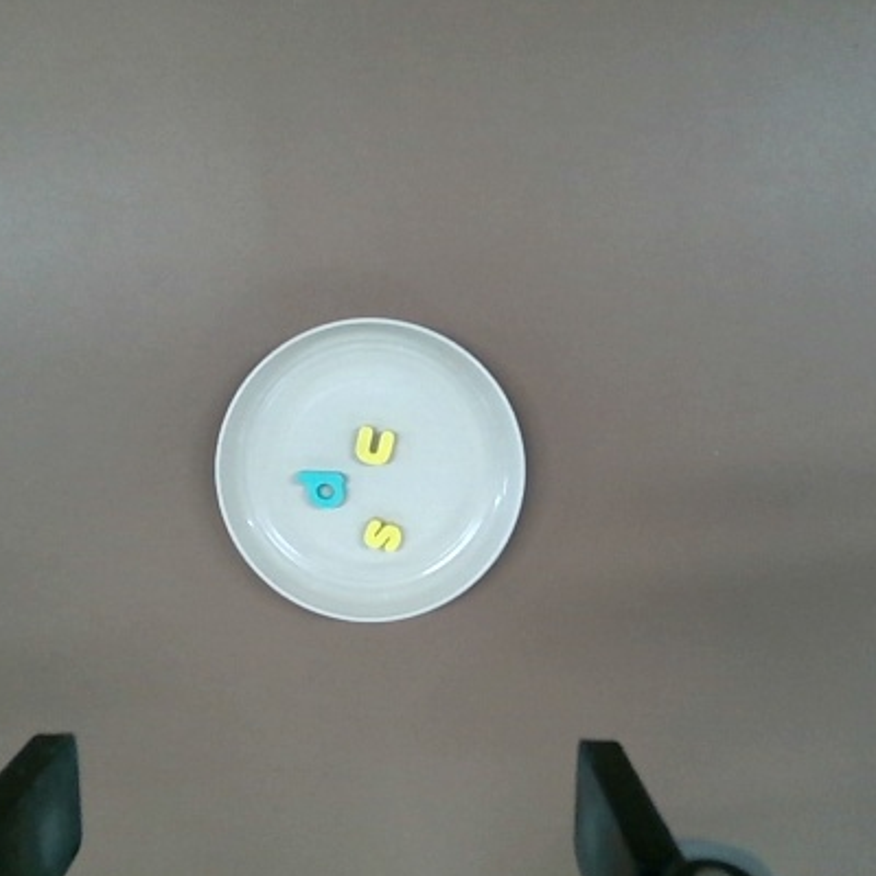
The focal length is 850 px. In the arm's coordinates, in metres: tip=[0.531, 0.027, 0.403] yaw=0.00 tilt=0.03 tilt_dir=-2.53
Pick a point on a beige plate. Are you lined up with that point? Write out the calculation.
Beige plate: pixel (452, 406)
Going straight down, the gripper lands at: (385, 459)
Error right in the picture ≈ 0.044 m
Error up in the picture ≈ 0.034 m
Picture right, in the arm's axes = (cos(yaw), sin(yaw)) = (cos(0.00), sin(0.00)) = (1.000, 0.000)
Picture up, in the arm's axes = (-sin(yaw), cos(yaw)) = (0.000, 1.000)
Move = error right * picture right + error up * picture up = 0.044 * (1.000, 0.000) + 0.034 * (0.000, 1.000) = (0.044, 0.034) m
Goal = tip + move = (0.531, 0.027) + (0.044, 0.034) = (0.575, 0.061) m
Distance to move = sqrt(0.044^2 + 0.034^2) = 0.056 m
Lined up (within 0.02 m)? 0.056 >= 0.02, so no
